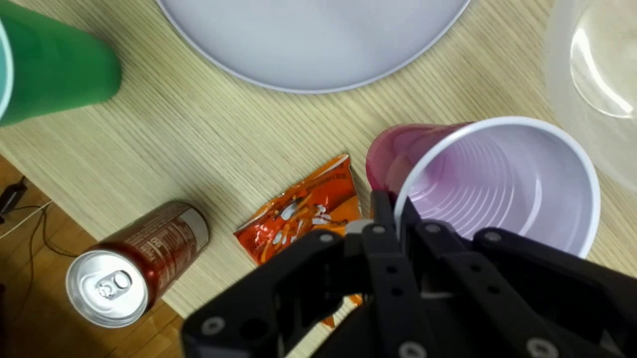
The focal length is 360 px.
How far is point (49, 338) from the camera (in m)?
1.274
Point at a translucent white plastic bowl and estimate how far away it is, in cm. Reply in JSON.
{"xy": [591, 31], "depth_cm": 26.7}
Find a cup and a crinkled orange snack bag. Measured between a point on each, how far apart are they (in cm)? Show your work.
Cup: pixel (496, 172), depth ≈ 20.1 cm
Crinkled orange snack bag: pixel (317, 205), depth ≈ 27.5 cm
Gap across the image ≈ 10.3 cm
Depth gap = 27.5 − 20.1 = 7.4 cm
Total distance = √(gap across the image² + depth gap²) = √(10.3² + 7.4²) = 12.7 cm
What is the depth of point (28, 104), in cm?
21.2
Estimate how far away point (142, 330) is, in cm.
123.6
